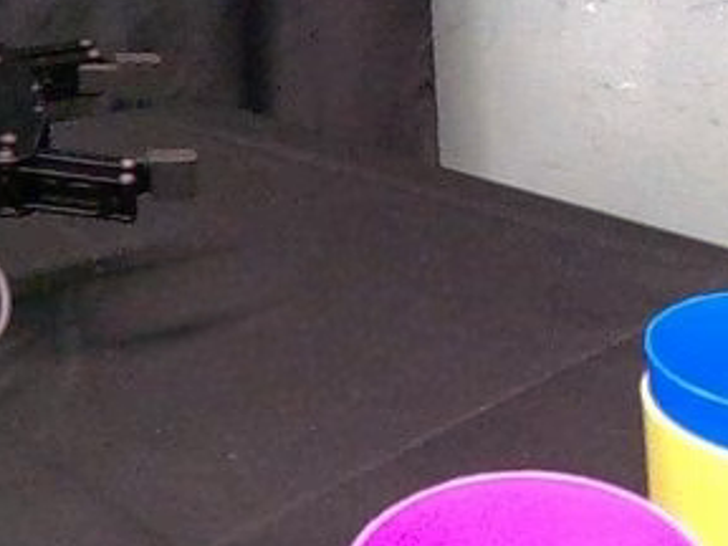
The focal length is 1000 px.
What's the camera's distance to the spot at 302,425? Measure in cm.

Looks like 37.7 centimeters.

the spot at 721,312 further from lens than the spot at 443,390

no

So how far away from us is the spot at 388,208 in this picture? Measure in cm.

61.4 centimeters.

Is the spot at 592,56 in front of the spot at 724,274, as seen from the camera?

no

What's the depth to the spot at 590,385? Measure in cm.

Maybe 39.0 centimeters.

